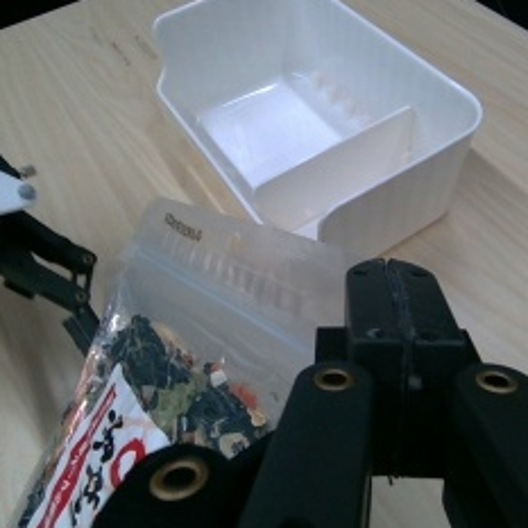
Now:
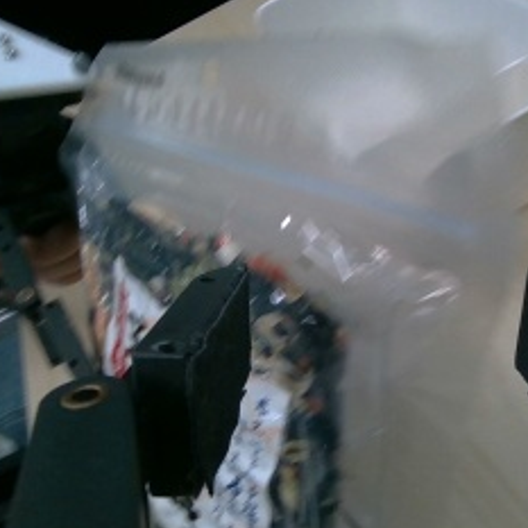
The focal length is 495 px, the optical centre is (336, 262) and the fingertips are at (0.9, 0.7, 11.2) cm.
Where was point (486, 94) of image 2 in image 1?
[376, 135]
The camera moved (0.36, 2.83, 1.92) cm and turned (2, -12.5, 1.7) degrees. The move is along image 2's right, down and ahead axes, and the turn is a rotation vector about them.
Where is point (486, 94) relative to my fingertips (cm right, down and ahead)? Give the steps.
Same point in image 1: (376, 135)
Lens distortion: small
Corrected for the turn = (376, 135) rotated by (-2, 12.5, -1.7) degrees = (484, 146)
Shift in y = 146 - 94 = 52 px
Pixels from centre = 146 - 262 = -116 px
Depth = (focal length · move down - pixels from centre · move ahead) / shift = (495 · 2.83 - (-116) · 1.92) / 52 = (1400.85 - (-222.72)) / 52 = 1623.57 / 52 = 31.2 cm
Right of the camera = (x - centre x) · depth / focal length = (486 - 336) · 31.2 / 495 = 9.5 cm
Down from the camera = (y - centre y) · depth / focal length = (94 - 262) · 31.2 / 495 = -10.6 cm
Offset = (right, down, depth) - fingertips = (9.5, -10.6, 31.2) - (0.9, 0.7, 11.2) = (8.6, -11.3, 20.0) cm
Would the fingertips close on that exact spot? no
